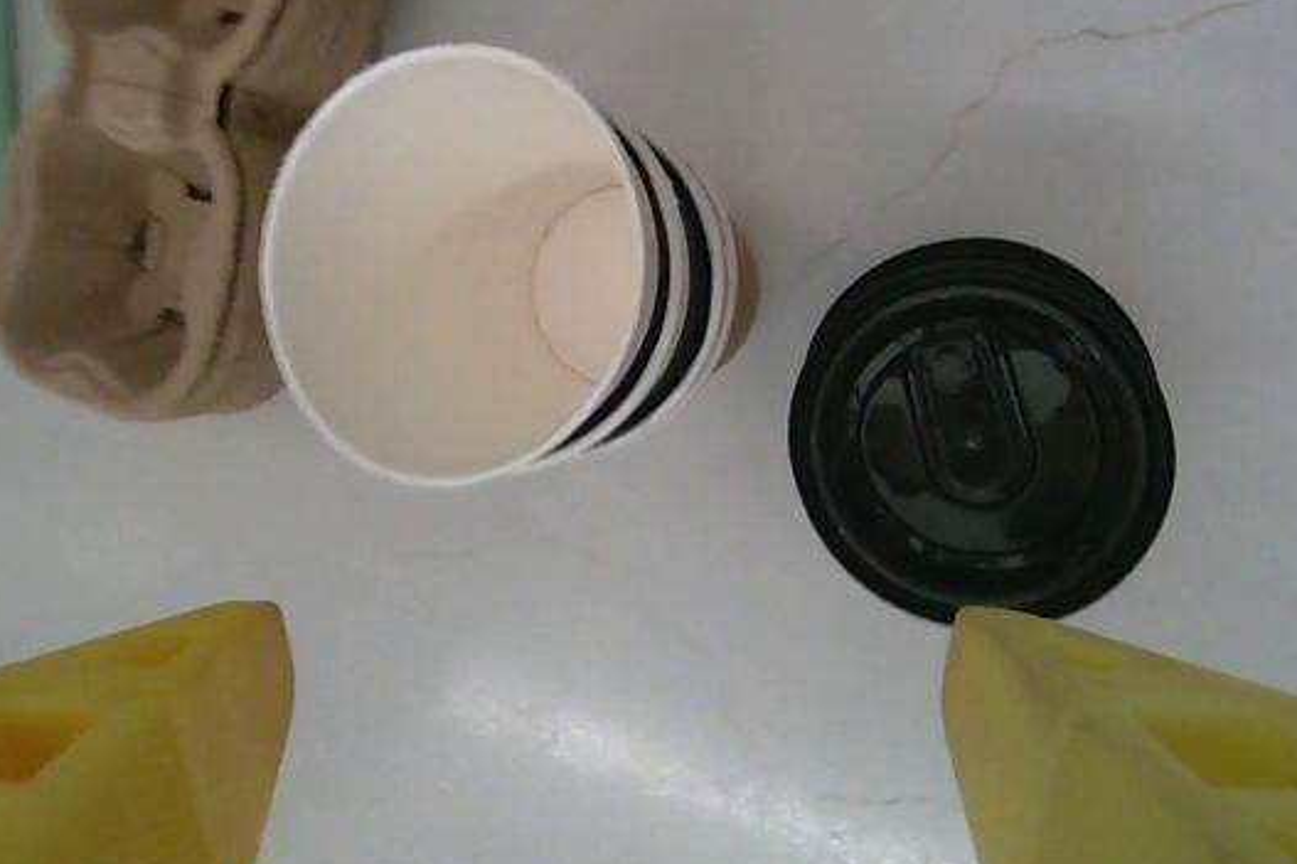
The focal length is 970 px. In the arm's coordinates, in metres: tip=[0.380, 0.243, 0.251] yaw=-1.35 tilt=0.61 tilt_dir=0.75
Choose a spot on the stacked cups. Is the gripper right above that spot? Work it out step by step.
Stacked cups: pixel (463, 269)
Going straight down, the gripper lands at: (834, 463)
Gap right in the picture ≈ -0.095 m
Gap up in the picture ≈ 0.051 m
Picture right, in the arm's axes = (cos(yaw), sin(yaw)) = (cos(-1.35), sin(-1.35)) = (0.219, -0.976)
Picture up, in the arm's axes = (-sin(yaw), cos(yaw)) = (0.976, 0.219)
Move = gap right × picture right + gap up × picture up = -0.095 × (0.219, -0.976) + 0.051 × (0.976, 0.219) = (0.029, 0.104) m
Goal = tip + move = (0.380, 0.243) + (0.029, 0.104) = (0.409, 0.347) m
Distance to move = √(0.029² + 0.104²) = 0.108 m
Lined up (within 0.02 m)? 0.108 ≥ 0.02, so no
